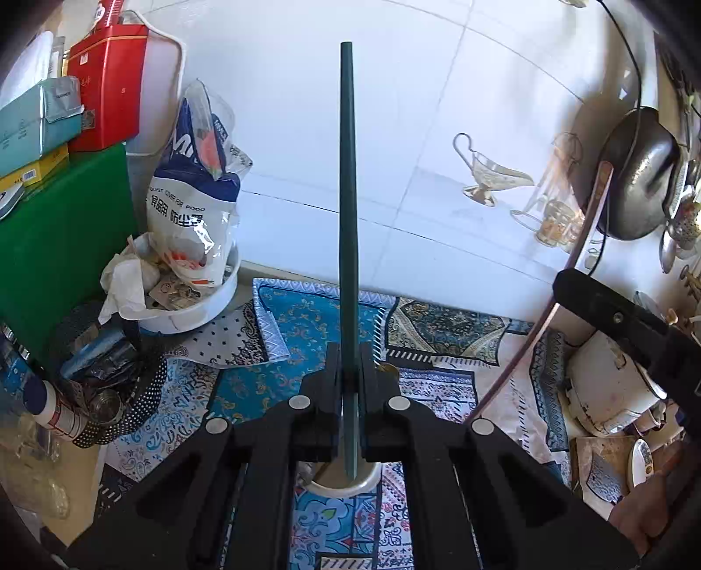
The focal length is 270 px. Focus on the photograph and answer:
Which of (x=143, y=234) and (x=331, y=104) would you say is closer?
(x=331, y=104)

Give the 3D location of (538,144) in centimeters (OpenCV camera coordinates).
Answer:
(24.0, -17.7, 25.0)

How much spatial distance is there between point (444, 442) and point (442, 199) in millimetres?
320

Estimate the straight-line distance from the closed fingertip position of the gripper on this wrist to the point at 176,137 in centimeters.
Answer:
24.0

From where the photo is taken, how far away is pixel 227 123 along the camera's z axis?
8.56 inches

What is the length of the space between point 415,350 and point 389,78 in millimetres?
399

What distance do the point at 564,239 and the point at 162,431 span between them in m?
0.633

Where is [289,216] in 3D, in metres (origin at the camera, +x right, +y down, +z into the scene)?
(-0.087, -0.092, 0.365)

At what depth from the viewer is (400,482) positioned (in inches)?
10.46

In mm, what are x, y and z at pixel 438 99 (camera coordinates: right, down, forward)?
(99, -207, 242)

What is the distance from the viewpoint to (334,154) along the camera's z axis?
30.2 centimetres

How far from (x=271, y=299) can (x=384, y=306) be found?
18.4cm

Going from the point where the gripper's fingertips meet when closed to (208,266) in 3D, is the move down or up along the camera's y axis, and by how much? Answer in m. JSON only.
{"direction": "up", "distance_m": 0.053}

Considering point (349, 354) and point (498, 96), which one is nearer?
point (349, 354)

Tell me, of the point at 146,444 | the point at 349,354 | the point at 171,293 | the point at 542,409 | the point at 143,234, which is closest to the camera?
the point at 349,354

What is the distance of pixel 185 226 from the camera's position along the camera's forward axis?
0.243 meters

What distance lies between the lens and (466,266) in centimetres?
38.9

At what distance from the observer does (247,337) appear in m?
0.366

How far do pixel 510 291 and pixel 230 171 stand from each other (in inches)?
17.84

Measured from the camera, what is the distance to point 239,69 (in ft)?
0.750

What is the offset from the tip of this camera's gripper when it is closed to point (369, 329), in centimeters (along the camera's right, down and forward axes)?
(3.1, 4.2, 31.4)

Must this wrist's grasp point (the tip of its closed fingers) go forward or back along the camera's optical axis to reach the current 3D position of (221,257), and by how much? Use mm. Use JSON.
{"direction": "forward", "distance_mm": 154}

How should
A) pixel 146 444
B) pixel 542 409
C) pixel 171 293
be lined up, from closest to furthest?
1. pixel 146 444
2. pixel 171 293
3. pixel 542 409

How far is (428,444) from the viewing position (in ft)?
0.195

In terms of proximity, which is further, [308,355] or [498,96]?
[308,355]

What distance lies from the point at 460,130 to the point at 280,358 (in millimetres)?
378

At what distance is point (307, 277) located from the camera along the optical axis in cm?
43.1
